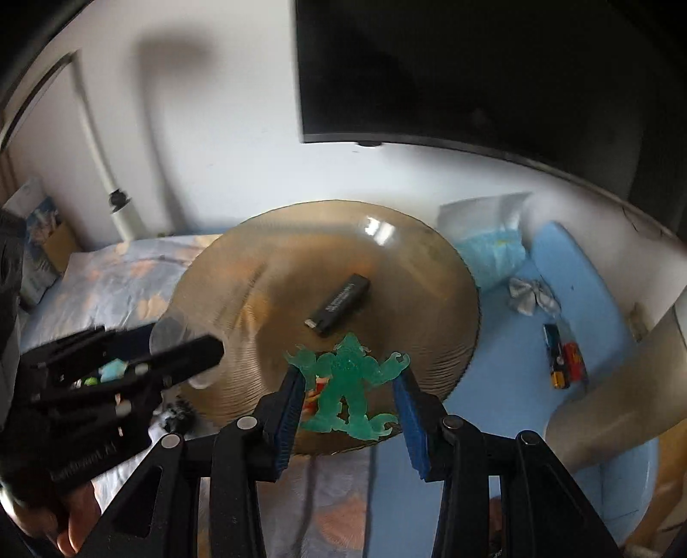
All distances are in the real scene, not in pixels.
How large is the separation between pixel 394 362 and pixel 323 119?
20.6 centimetres

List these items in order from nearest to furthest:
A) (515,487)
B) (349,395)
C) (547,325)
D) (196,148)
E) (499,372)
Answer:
(515,487) → (349,395) → (499,372) → (547,325) → (196,148)

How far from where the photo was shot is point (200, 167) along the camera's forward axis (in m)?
0.32

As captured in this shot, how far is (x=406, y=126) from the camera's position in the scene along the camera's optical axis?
0.619 feet

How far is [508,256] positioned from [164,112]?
1.689ft

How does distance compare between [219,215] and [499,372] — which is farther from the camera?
[219,215]

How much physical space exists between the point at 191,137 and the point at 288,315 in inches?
11.98

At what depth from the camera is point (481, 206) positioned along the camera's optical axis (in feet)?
0.75

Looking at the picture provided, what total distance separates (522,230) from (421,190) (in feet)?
0.61

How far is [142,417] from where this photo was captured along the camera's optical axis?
6.8 cm

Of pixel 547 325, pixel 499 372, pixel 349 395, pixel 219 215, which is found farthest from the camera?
pixel 219 215

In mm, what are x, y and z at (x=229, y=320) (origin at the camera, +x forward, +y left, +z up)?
(262, 124, -19)

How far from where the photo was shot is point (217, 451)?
2.37 inches

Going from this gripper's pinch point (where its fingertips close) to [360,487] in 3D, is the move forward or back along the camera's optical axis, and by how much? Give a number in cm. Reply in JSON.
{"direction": "forward", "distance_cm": 3.7}

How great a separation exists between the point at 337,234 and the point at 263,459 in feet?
0.90

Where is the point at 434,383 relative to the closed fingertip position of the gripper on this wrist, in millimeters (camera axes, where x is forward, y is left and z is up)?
(33, -58, -17)

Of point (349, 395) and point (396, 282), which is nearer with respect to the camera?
point (349, 395)

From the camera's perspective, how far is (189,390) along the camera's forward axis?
156 millimetres

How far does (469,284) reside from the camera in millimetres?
207

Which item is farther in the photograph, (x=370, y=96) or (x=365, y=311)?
(x=365, y=311)

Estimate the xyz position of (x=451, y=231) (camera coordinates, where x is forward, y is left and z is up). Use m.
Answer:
(0.249, -0.108, 0.073)

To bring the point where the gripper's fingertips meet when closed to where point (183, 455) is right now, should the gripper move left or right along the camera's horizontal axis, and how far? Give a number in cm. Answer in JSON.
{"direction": "left", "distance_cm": 5.2}

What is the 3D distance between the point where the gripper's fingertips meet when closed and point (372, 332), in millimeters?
131

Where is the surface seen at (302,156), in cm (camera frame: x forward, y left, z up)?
(31.3, 5.8, 19.7)

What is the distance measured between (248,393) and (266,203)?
0.942 ft

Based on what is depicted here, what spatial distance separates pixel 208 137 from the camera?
286 mm

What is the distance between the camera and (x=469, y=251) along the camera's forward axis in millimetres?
263
